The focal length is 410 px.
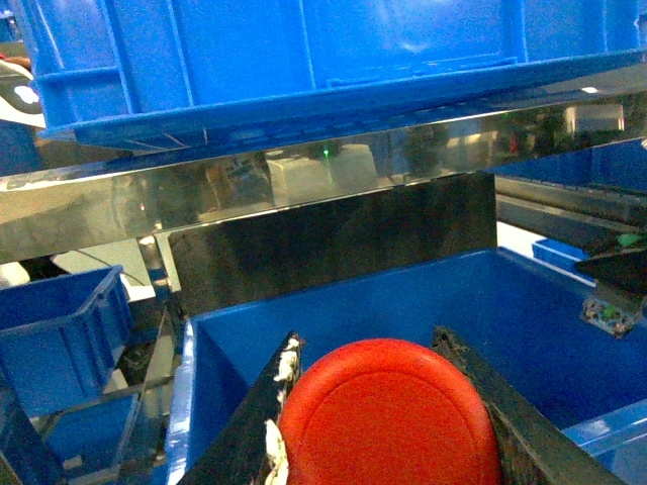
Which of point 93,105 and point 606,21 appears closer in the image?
point 93,105

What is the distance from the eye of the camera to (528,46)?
256 mm

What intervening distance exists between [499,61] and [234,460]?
27.1 cm

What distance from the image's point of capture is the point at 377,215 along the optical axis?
22.89 inches

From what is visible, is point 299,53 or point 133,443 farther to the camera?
point 133,443

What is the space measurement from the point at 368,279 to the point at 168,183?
39.7 cm

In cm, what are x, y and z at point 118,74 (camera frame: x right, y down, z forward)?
(-10.9, -9.0, 20.5)

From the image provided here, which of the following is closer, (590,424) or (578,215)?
(590,424)

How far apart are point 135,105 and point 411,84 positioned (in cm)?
14.9

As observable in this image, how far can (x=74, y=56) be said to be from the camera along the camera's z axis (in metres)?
0.200

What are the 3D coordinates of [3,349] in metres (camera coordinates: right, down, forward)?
(-0.522, 0.154, 0.643)

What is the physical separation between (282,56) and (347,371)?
0.199 m

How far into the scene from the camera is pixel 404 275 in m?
0.597

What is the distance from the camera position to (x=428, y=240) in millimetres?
611

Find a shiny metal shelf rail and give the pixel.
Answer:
(304, 177)

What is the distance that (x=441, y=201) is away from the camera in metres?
0.604

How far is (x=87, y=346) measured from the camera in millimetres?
706

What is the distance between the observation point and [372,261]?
595 millimetres
